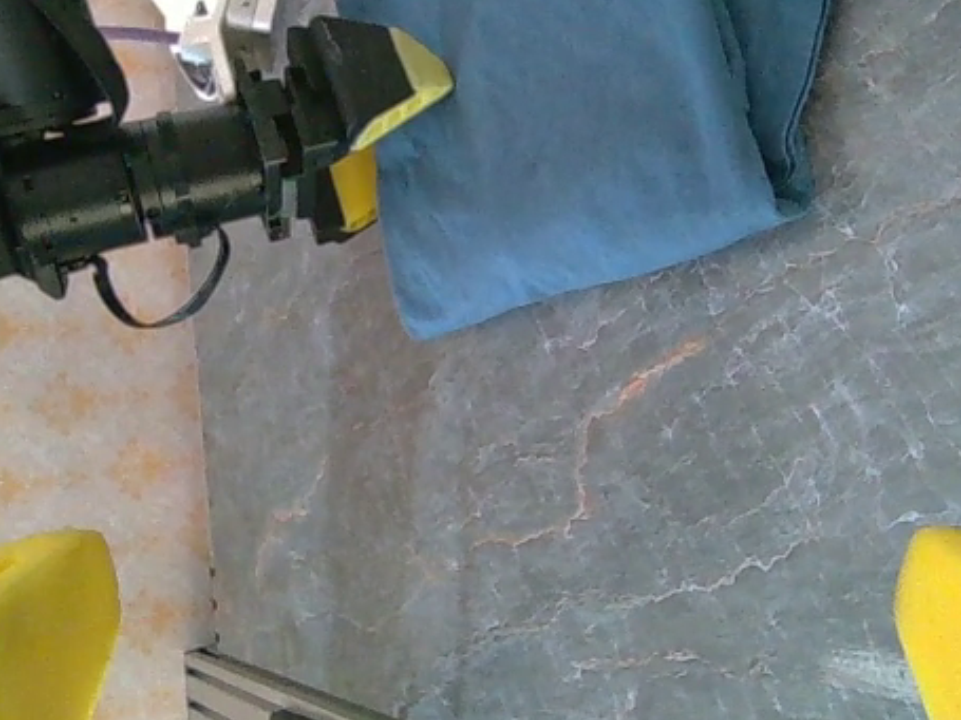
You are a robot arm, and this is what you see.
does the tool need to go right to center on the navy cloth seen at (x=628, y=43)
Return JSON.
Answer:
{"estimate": true}
